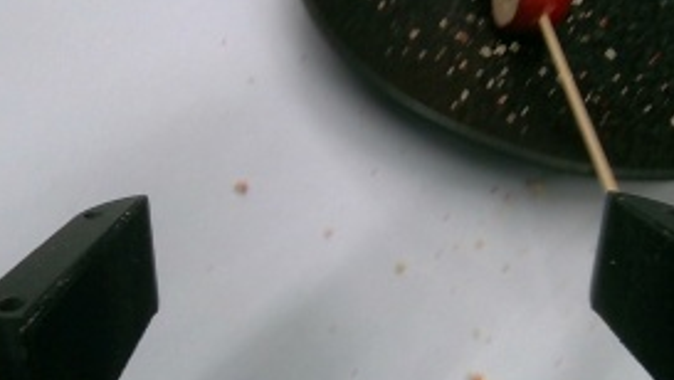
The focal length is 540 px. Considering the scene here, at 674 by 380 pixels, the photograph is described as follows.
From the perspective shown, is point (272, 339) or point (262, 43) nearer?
point (272, 339)

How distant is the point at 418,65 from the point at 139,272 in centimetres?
13.0

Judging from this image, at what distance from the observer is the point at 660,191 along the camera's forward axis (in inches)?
7.33

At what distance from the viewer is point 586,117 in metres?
0.178

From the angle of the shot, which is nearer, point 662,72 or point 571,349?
point 571,349

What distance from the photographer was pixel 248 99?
19.5cm

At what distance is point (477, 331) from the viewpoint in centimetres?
15.3

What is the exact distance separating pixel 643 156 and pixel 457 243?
6.2 centimetres

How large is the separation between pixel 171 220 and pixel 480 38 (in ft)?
0.438

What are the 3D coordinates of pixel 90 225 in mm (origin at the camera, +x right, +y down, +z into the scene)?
(-39, 6, 82)

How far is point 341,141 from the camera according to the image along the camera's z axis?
0.187 metres

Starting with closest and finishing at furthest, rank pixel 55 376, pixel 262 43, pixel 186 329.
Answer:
pixel 55 376 → pixel 186 329 → pixel 262 43

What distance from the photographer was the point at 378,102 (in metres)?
0.198

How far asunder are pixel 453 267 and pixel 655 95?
4.05 inches

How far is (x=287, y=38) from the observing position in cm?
21.4

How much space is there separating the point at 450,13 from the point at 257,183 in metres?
0.106

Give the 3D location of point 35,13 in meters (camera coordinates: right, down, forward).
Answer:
(-0.122, -0.071, 0.211)

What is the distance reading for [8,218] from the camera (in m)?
0.161

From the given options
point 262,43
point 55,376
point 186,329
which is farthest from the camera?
point 262,43

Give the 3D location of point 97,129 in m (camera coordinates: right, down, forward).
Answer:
(-0.083, -0.021, 0.182)

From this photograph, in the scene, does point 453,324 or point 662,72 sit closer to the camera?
point 453,324

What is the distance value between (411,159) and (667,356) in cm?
11.2

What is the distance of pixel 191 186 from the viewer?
0.173m
